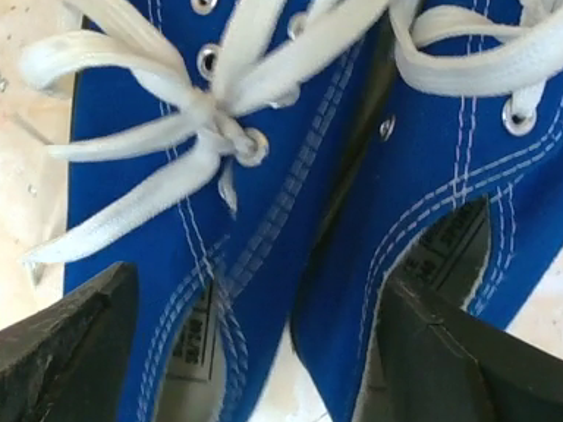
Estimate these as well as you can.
The camera is separated from the blue shoes at pixel 242,119 by 14 cm.
